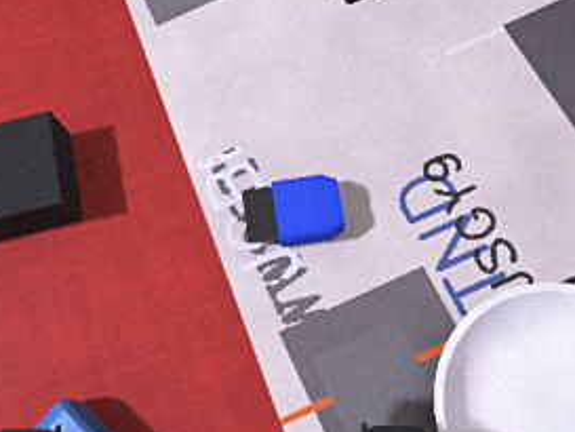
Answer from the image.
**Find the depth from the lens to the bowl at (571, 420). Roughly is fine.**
about 0.26 m

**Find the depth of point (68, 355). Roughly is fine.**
about 0.27 m

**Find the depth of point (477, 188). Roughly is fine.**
about 0.29 m

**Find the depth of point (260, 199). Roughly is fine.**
about 0.27 m

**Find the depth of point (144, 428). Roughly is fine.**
about 0.26 m

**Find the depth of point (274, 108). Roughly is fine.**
about 0.30 m

